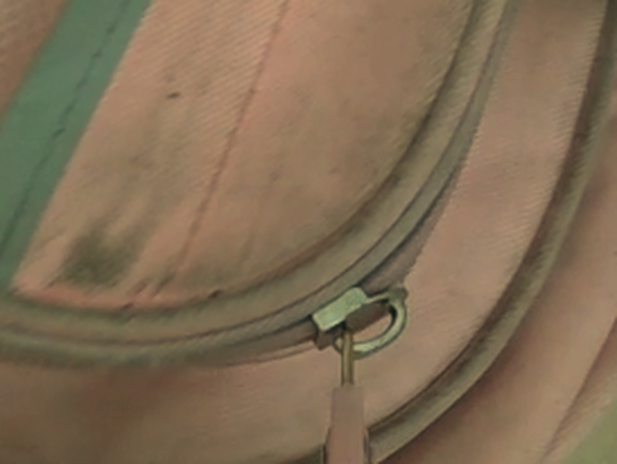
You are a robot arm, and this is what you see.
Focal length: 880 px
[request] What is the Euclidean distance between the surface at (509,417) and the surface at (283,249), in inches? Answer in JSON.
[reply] {"estimate_in": 2.0}
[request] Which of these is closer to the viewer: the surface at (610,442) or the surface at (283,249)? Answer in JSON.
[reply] {"estimate": "surface at (283,249)"}
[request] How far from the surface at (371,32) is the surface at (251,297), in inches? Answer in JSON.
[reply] {"estimate_in": 1.8}
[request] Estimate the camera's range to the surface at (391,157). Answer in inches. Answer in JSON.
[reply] {"estimate_in": 5.4}
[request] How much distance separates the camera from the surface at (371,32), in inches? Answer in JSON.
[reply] {"estimate_in": 5.4}
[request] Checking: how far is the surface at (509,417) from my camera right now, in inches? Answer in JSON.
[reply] {"estimate_in": 5.8}
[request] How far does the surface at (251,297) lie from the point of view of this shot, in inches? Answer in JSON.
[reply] {"estimate_in": 5.0}
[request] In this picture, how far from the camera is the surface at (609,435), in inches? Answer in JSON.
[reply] {"estimate_in": 8.9}
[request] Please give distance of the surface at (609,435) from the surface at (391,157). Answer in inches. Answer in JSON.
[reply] {"estimate_in": 5.0}
